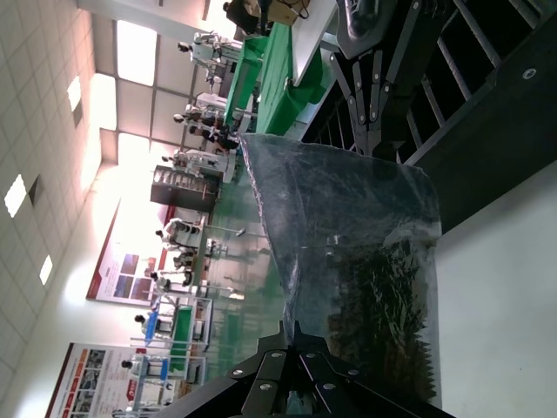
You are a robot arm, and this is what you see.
How far away does the spot at pixel (16, 396) sit from the point where this was shot in feet? A rough figure will do.
20 ft
Estimate the camera's range to the spot at pixel (115, 83). [feet] A rough figure will do.
25 ft
How far away from the viewer does the spot at pixel (26, 363) sit in feet? A rough figure will do.
21 ft
Tell me how far into the scene the spot at pixel (192, 183) sits, measured from the camera. [feet] A rough figure will do.
27 ft
Need to know if the spot at pixel (486, 138) is further from the camera than the spot at pixel (424, 369). Yes or no?
Yes
Find the depth of the spot at pixel (91, 305). [feet] A rough figure will do.
24 ft
